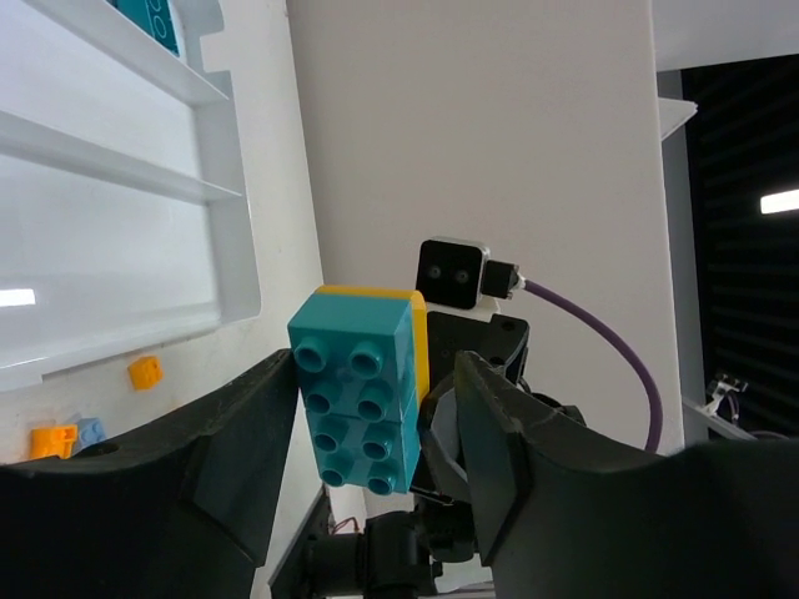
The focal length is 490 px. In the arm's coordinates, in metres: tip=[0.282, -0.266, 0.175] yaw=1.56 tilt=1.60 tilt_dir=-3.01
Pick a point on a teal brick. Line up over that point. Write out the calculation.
Teal brick: at (356, 404)
Spot straight below the gripper: (383, 359)
Offset right in the image ≈ 0.000 m
Offset up in the image ≈ -0.015 m
Image right, in the arm's axes = (cos(yaw), sin(yaw)) = (cos(1.56), sin(1.56)) = (0.011, 1.000)
Image up, in the arm's axes = (-sin(yaw), cos(yaw)) = (-1.000, 0.011)
Move = offset right · image right + offset up · image up = 0.000 · (0.011, 1.000) + (-0.015) · (-1.000, 0.011) = (0.015, 0.000) m
Goal = tip + move = (0.282, -0.266) + (0.015, 0.000) = (0.297, -0.266) m
Length of the move = √(0.015² + 0.000²) = 0.015 m
Lined up before moving (within 0.02 m)? 0.015 < 0.02, so yes
